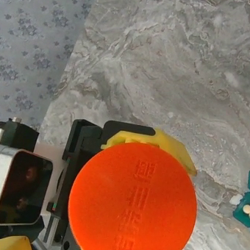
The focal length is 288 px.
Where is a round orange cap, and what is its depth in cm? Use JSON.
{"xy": [131, 209], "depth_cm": 10.8}
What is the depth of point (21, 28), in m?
0.67
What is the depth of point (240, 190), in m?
0.39
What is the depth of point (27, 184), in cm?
16.8
